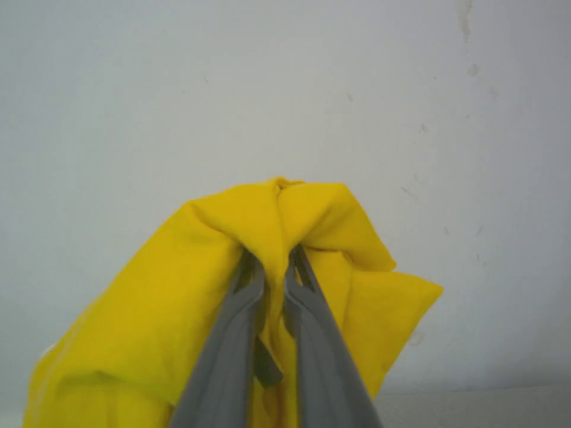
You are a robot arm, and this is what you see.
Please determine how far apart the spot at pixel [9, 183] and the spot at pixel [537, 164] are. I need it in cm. 83.3 centimeters.
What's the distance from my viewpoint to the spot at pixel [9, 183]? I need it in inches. 16.5 inches.
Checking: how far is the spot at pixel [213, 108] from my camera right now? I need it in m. 0.413 meters.
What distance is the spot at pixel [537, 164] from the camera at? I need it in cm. 47.9 centimeters.
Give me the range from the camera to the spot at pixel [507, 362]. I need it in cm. 61.7 centimeters.
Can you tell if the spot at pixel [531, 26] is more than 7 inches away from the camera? Yes.
